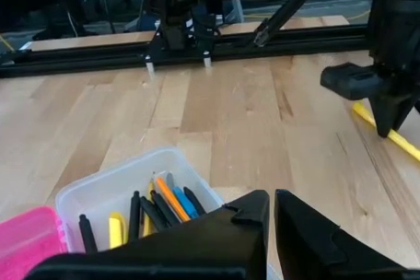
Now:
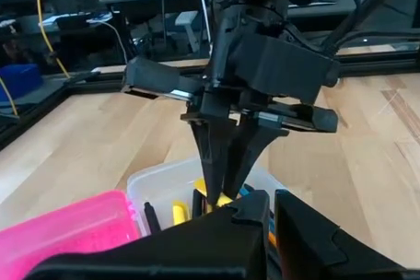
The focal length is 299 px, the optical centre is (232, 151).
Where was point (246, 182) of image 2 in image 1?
[186, 186]
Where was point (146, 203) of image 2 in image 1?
[82, 215]
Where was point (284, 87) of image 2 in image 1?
moved
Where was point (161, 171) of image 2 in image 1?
[95, 181]
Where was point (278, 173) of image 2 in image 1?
[220, 172]
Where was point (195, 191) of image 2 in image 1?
[134, 198]
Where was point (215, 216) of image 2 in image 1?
on the gripper
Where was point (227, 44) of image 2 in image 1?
moved
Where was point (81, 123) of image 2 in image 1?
[11, 116]
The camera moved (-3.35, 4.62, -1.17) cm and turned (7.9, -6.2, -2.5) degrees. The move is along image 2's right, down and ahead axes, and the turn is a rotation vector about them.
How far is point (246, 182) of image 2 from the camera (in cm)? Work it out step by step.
Same point in image 1: (186, 186)
Lens distortion: small
Without the rotation = (186, 186) rotated by (-7.9, 6.2, 2.5) degrees = (216, 227)
Parallax in y = 227 − 182 = 45 px
Pixels from centre = 227 − 151 = 76 px
Depth = (focal length × move down − pixels from centre × move ahead) ÷ parallax = (299 × 4.62 − 76 × (-1.17)) ÷ 45 = (1381.38 − (-88.92)) ÷ 45 = 1470.3 ÷ 45 = 32.7 cm
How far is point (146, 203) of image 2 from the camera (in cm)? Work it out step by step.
Same point in image 1: (82, 215)
Lens distortion: small
Without the rotation = (82, 215) rotated by (-7.9, 6.2, 2.5) degrees = (112, 250)
Parallax in y = 250 − 203 = 47 px
Pixels from centre = 250 − 151 = 99 px
Depth = (focal length × move down − pixels from centre × move ahead) ÷ parallax = (299 × 4.62 − 99 × (-1.17)) ÷ 47 = (1381.38 − (-115.83)) ÷ 47 = 1497.21 ÷ 47 = 31.9 cm
